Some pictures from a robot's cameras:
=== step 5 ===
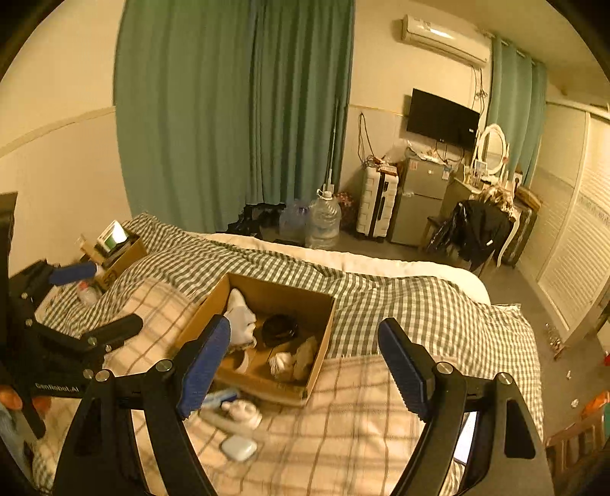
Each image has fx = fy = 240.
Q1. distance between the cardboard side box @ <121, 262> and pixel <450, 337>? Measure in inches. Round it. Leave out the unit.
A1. 33

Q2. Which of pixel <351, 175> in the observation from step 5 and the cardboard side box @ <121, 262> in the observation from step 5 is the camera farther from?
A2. pixel <351, 175> in the observation from step 5

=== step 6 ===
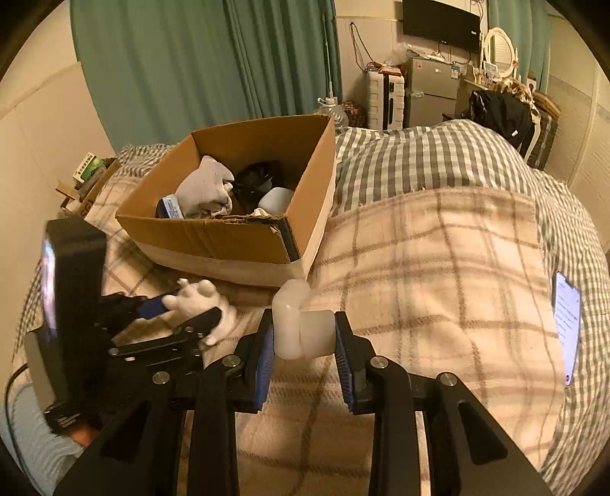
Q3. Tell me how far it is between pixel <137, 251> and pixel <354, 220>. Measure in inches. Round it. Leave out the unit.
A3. 11

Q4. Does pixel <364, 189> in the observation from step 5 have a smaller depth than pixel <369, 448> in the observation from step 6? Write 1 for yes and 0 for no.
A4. 0

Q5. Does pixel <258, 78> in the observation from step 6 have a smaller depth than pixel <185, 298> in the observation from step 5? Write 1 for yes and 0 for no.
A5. 0

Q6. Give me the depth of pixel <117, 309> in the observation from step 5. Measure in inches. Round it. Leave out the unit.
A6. 16

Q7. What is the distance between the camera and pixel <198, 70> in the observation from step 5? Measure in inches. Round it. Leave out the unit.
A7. 39

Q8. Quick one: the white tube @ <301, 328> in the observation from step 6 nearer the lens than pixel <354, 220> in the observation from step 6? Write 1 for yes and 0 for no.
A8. 1

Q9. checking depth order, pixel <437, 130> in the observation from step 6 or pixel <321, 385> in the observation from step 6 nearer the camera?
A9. pixel <321, 385> in the observation from step 6

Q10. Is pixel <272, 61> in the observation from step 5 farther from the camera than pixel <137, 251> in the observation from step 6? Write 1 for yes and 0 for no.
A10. 1

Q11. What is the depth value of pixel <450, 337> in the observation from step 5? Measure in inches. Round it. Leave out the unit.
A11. 15

